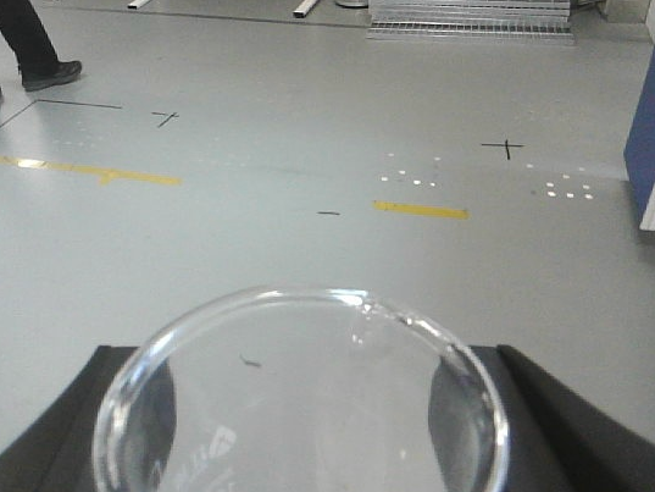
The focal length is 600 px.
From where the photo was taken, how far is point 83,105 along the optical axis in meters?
2.54

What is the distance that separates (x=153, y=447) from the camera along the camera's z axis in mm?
110

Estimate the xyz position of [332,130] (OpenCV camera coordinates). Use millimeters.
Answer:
(18, -446, 2302)

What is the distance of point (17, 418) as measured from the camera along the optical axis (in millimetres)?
1314

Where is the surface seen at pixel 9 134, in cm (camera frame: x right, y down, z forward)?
(-126.8, -44.3, 235.8)

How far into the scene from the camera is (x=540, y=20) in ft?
9.79

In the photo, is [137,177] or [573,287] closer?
[573,287]

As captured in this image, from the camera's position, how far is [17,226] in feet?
6.14

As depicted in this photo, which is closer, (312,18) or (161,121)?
(161,121)

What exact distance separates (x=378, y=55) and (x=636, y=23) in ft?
4.37

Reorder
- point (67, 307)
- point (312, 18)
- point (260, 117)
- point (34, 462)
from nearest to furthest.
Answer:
1. point (34, 462)
2. point (67, 307)
3. point (260, 117)
4. point (312, 18)

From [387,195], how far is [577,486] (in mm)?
1866

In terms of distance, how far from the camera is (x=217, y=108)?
2.48 m

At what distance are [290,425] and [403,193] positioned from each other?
72.99 inches

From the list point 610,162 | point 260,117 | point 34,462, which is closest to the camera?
point 34,462

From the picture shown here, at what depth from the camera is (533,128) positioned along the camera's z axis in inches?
88.77

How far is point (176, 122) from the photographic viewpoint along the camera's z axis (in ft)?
7.84

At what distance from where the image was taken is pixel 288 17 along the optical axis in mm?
3330

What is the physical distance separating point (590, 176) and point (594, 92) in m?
0.67

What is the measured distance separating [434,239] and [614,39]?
72.18 inches

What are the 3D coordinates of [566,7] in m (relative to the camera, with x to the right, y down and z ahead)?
(1.150, -1.149, 2.936)

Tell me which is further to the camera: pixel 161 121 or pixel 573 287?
pixel 161 121

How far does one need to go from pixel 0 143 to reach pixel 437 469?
258.2cm
